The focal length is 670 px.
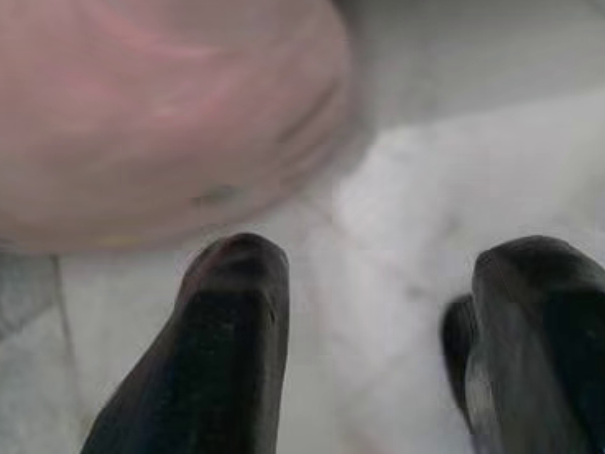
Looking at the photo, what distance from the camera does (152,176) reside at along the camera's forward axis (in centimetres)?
46.5

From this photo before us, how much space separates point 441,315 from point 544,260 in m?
0.561

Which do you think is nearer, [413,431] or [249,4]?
[249,4]

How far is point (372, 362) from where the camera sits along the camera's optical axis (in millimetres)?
638

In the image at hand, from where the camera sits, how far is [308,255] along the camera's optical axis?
0.654 meters

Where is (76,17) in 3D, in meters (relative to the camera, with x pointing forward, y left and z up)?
(0.374, 0.125, 0.116)

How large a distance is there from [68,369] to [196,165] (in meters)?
0.327

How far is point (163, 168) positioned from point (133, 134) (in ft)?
0.142

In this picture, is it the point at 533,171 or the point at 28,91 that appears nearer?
the point at 28,91

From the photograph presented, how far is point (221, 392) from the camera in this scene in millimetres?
62

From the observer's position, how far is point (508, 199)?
62.5cm

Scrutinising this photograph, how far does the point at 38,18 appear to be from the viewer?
0.378 meters

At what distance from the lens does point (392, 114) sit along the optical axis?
2.166 feet

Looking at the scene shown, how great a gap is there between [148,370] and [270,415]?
1.6 cm

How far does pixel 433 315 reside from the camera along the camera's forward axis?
2.069 feet

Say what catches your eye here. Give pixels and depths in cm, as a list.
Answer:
- pink pillow [119, 41]: 38.1 cm

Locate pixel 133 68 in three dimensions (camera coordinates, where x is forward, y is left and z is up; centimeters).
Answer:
(39.2, 9.8, 9.2)

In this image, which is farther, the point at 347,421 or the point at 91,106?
the point at 347,421
